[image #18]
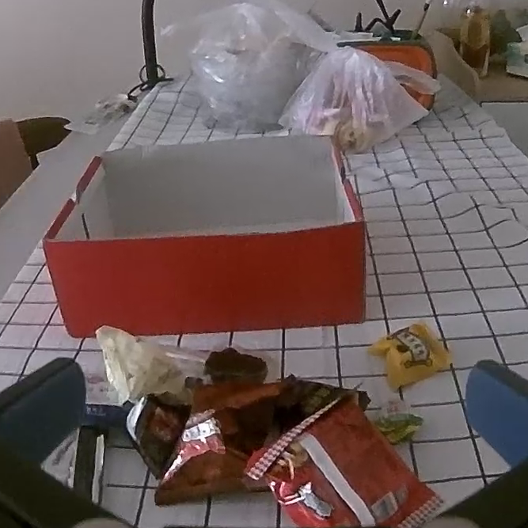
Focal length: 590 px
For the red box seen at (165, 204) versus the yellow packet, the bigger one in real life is the red box.
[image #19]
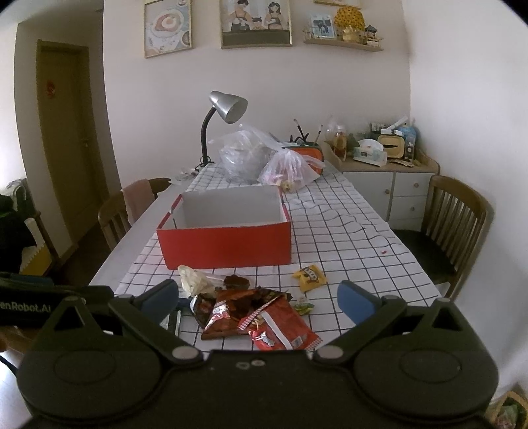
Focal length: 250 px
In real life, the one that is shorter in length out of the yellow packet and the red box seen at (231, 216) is the yellow packet.
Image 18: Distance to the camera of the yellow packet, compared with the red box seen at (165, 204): closer.
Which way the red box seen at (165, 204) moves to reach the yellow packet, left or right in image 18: right.
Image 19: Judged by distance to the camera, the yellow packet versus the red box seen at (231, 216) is closer.
